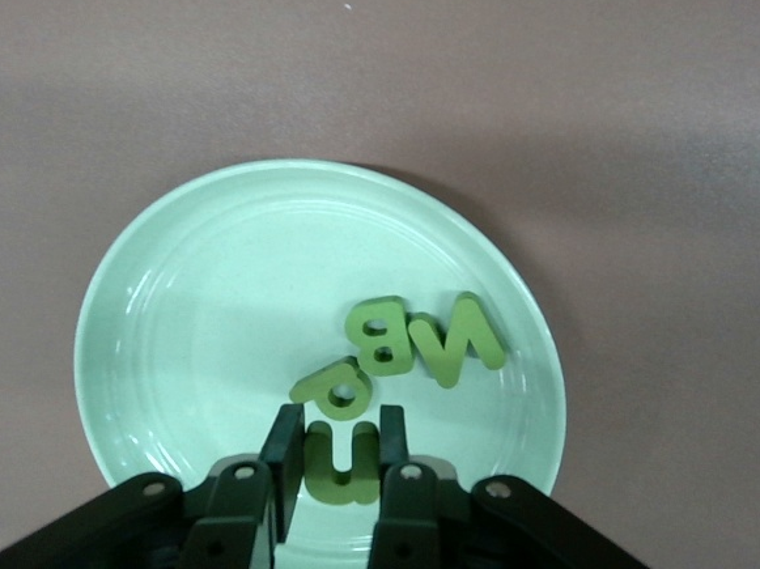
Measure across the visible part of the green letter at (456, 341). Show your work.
Physical size ≈ 3.0 cm
Edges: (423, 360), (490, 323)
Size in the image = √((490 − 423)² + (360 − 323)²) = 77 px
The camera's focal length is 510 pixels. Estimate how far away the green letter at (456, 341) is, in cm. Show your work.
Distance from the camera = focal length × physical size ÷ size in the image = 510 × 3.0 ÷ 77 = 19.9 cm
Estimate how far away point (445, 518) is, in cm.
10.8
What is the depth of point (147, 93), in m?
0.21
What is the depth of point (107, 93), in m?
0.21
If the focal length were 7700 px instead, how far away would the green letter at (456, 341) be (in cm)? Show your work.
Distance from the camera = focal length × physical size ÷ size in the image = 7700 × 3.0 ÷ 77 = 300.0 cm
